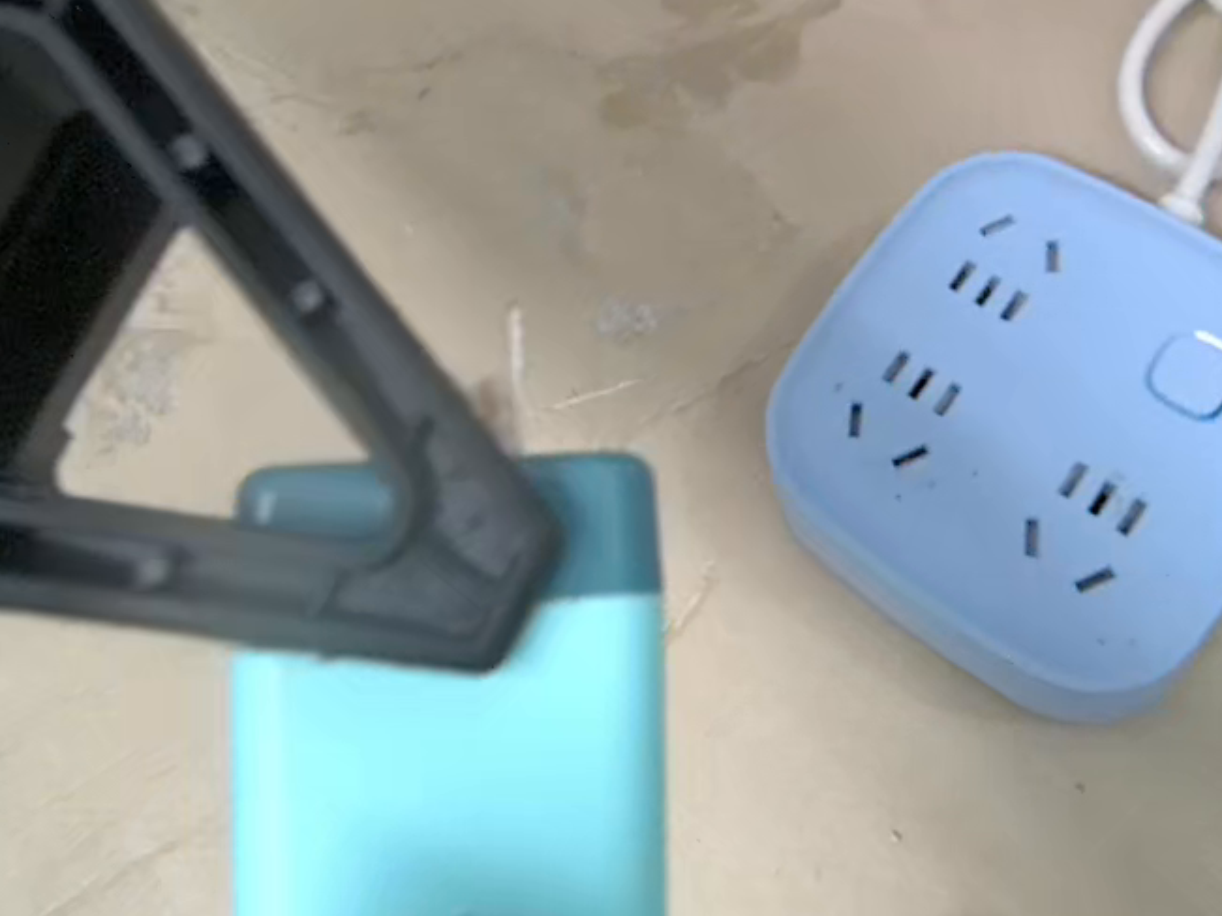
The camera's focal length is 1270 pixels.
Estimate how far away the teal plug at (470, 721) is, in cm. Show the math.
True size: about 3.9 cm
Edge pixels: (231, 725), (663, 719)
Size in pixels = sqrt((663 - 231)^2 + (725 - 719)^2) = 432 px
Depth = focal length * true size / size in pixels = 1270 * 3.9 / 432 = 11.5 cm
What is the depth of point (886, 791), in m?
0.262
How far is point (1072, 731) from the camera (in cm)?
26.0
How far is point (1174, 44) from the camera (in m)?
0.326
